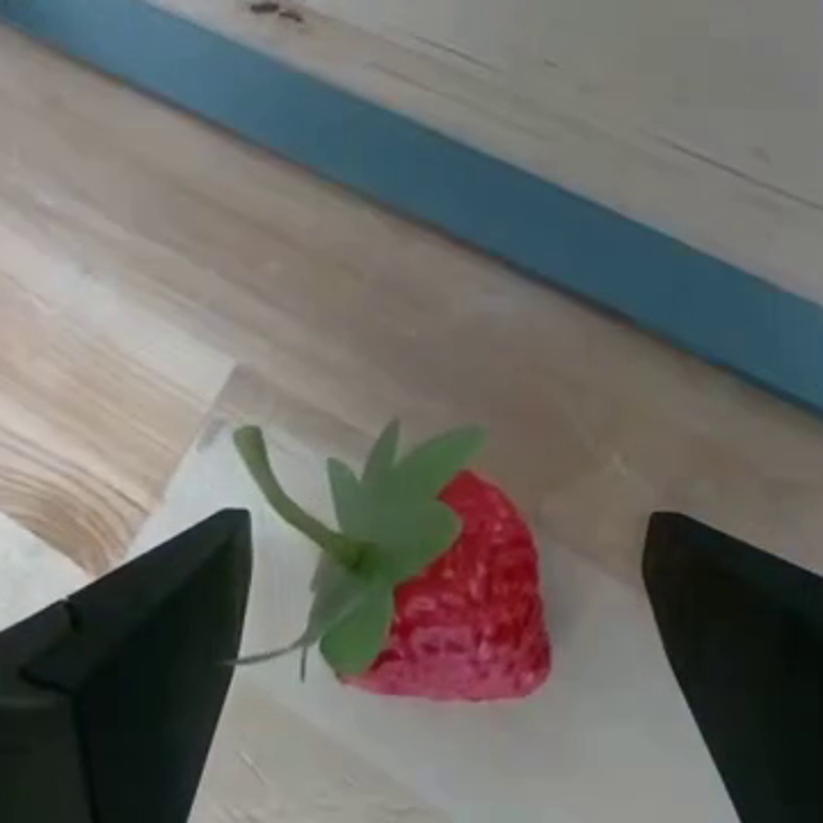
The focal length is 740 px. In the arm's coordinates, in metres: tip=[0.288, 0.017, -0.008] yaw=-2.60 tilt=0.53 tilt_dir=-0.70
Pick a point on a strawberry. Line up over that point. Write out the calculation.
Strawberry: pixel (428, 629)
Going straight down, the gripper lands at: (451, 539)
Offset right in the image ≈ -0.003 m
Offset up in the image ≈ -0.012 m
Image right, in the arm's axes = (cos(yaw), sin(yaw)) = (cos(-2.60), sin(-2.60)) = (-0.857, -0.516)
Image up, in the arm's axes = (-sin(yaw), cos(yaw)) = (0.516, -0.857)
Move = offset right × image right + offset up × image up = -0.003 × (-0.857, -0.516) + (-0.012) × (0.516, -0.857) = (-0.004, 0.012) m
Target = tip + move = (0.288, 0.017) + (-0.004, 0.012) = (0.284, 0.029) m
Length of the move = √((-0.004)² + 0.012²) = 0.013 m
Lined up to begin with (within 0.02 m)? 0.013 < 0.02, so yes
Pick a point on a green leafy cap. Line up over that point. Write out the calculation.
Green leafy cap: pixel (396, 533)
Going straight down, the gripper lands at: (451, 539)
Offset right in the image ≈ -0.008 m
Offset up in the image ≈ 0.001 m
Image right, in the arm's axes = (cos(yaw), sin(yaw)) = (cos(-2.60), sin(-2.60)) = (-0.857, -0.516)
Image up, in the arm's axes = (-sin(yaw), cos(yaw)) = (0.516, -0.857)
Move = offset right × image right + offset up × image up = -0.008 × (-0.857, -0.516) + 0.001 × (0.516, -0.857) = (0.007, 0.003) m
Target = tip + move = (0.288, 0.017) + (0.007, 0.003) = (0.295, 0.020) m
Length of the move = √(0.007² + 0.003²) = 0.008 m
Lined up to begin with (within 0.02 m)? 0.008 < 0.02, so yes
